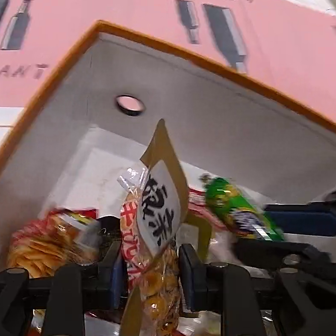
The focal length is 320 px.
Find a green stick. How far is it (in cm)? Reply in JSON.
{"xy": [235, 208], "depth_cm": 17.5}
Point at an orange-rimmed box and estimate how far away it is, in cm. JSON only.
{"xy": [107, 27], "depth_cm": 18.1}
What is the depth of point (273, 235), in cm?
16.8
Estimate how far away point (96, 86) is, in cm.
22.4
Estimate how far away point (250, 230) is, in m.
0.171
